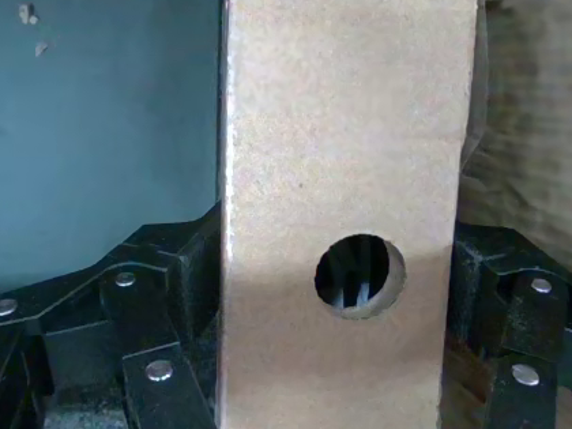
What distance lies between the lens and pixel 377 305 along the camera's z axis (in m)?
0.134

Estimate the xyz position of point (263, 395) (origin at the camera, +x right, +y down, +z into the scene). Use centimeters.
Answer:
(-0.5, 3.9, 13.2)

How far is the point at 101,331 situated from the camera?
108mm

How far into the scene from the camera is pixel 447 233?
5.12 inches

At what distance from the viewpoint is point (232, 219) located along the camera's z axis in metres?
0.123

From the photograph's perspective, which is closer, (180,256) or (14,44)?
(180,256)

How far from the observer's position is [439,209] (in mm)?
129

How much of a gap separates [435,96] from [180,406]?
0.262 ft

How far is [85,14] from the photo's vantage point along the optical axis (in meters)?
0.269

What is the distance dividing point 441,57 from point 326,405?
0.079 meters

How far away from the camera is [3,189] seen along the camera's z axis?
0.945 ft

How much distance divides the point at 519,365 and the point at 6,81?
26.0 centimetres

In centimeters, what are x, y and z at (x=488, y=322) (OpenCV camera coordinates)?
(4.1, 2.2, 12.2)

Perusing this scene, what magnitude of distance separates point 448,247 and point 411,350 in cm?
2.5

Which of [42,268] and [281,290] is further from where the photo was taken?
[42,268]

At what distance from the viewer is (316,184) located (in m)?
0.124

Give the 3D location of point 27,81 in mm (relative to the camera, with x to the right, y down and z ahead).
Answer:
(-120, -62, 274)

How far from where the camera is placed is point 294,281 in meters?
0.127

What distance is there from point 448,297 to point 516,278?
19 millimetres

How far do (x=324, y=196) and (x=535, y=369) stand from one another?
53mm

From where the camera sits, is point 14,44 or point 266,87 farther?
point 14,44
